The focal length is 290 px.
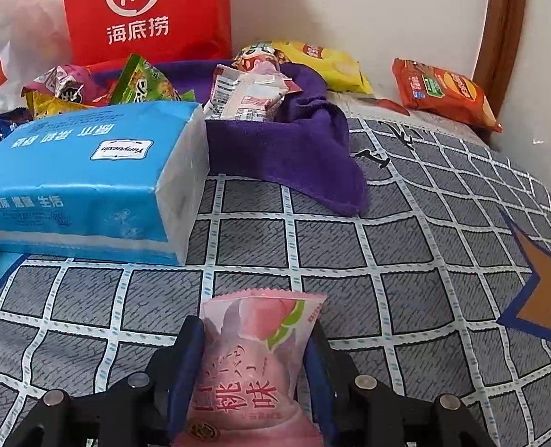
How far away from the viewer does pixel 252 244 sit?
155 mm

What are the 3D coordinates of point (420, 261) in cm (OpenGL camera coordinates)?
(8.3, -2.0, -15.1)

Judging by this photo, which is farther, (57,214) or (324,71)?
(324,71)

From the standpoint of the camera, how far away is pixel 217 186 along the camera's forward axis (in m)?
0.188

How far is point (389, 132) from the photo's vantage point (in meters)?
0.263

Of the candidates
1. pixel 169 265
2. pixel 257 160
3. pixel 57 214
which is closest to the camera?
pixel 57 214

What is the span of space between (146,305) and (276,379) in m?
0.073

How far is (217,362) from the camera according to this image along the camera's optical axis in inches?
3.48

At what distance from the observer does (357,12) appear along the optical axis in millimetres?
377

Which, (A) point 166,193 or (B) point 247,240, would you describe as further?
(B) point 247,240

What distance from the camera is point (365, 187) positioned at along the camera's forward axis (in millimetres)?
190

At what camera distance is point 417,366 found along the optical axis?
11.0cm

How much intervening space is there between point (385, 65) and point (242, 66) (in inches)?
11.63

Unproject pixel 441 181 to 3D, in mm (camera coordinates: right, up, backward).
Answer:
(143, 39, -221)

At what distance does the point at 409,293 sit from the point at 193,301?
10.9 cm

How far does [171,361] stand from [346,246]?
11.3 cm

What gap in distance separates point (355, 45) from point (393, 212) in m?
0.382

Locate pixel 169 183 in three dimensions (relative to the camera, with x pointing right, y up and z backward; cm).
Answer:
(-4.3, 1.7, -11.2)

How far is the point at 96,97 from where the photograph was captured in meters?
0.238

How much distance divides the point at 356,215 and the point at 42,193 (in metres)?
0.173

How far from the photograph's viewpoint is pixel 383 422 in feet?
0.180

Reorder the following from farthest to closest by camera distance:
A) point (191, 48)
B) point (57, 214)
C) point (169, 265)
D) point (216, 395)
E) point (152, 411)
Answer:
point (191, 48)
point (169, 265)
point (57, 214)
point (216, 395)
point (152, 411)
